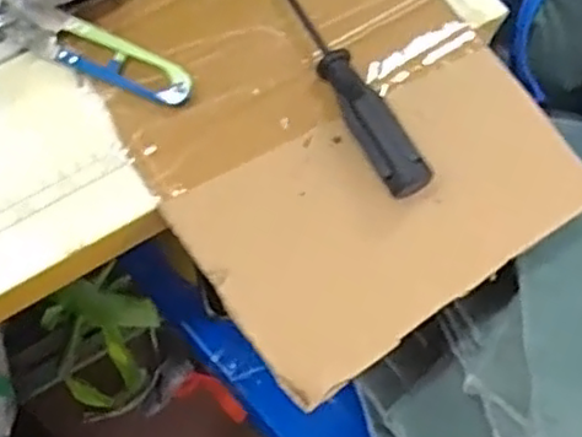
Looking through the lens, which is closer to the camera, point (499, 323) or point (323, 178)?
point (323, 178)

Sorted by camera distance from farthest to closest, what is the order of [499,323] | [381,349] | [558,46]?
[558,46], [499,323], [381,349]

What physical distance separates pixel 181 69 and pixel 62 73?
0.225 ft

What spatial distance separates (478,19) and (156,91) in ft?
0.649

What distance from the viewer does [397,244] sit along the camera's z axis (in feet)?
1.345

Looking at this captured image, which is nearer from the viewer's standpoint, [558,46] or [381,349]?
[381,349]

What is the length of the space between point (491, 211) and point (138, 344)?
0.702m

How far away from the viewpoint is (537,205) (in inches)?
16.85

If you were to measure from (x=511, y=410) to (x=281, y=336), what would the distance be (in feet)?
0.522

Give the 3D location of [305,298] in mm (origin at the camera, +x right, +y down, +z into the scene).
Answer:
(6, 41, 397)

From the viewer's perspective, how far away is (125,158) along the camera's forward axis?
0.404 m

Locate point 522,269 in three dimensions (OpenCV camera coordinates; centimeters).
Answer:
(13.6, 3.0, 47.9)

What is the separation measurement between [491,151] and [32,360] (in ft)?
2.425

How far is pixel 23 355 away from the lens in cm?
98.1

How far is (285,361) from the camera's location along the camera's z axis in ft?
1.259

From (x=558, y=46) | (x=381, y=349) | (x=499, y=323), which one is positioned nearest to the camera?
(x=381, y=349)

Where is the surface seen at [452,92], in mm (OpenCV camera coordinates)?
(89, -71, 441)

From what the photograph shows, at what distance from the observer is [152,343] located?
1031 mm

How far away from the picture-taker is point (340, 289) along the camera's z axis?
15.80 inches

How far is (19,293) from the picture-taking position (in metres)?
0.379

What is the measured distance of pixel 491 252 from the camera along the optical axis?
0.416 m

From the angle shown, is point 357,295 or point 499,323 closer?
point 357,295

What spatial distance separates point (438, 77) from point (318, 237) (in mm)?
118
